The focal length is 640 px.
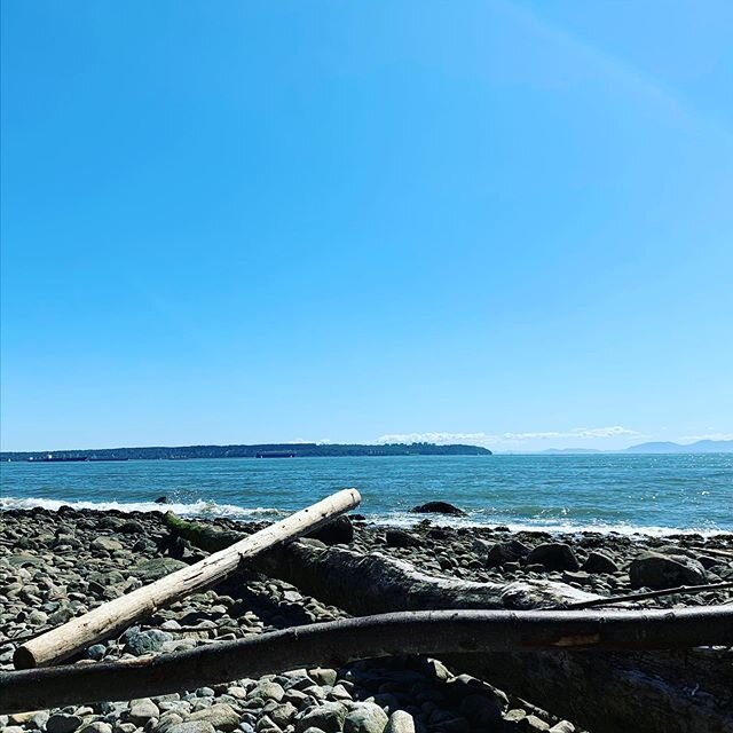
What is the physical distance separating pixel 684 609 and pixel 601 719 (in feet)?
2.73

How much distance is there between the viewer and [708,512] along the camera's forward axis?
25.8 metres

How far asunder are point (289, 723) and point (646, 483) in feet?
141

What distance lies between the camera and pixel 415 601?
533cm

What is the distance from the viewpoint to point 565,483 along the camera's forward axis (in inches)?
1714

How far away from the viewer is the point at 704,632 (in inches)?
117

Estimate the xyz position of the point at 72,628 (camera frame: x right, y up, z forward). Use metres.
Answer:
(-2.15, -1.92, 4.72)

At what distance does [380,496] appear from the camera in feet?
118

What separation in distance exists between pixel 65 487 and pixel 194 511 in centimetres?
2557

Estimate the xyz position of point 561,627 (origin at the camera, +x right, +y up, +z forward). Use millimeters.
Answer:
(901, -1202, 2973)

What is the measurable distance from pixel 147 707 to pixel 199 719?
0.44 meters

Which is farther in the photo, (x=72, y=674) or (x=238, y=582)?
(x=238, y=582)

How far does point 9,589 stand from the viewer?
8.08 meters

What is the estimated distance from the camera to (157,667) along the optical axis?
3.04 metres

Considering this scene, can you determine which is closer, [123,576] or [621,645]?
[621,645]

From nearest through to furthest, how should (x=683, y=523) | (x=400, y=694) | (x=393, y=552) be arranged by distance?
(x=400, y=694)
(x=393, y=552)
(x=683, y=523)

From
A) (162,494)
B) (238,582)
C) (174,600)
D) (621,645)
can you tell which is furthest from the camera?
(162,494)

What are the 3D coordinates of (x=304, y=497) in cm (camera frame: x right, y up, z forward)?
(-339, -711, 3494)

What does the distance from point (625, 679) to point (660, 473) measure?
197 feet

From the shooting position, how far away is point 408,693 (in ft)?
15.3

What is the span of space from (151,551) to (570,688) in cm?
1125

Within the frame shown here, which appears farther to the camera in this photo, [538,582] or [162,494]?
[162,494]

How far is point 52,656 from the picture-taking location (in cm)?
441
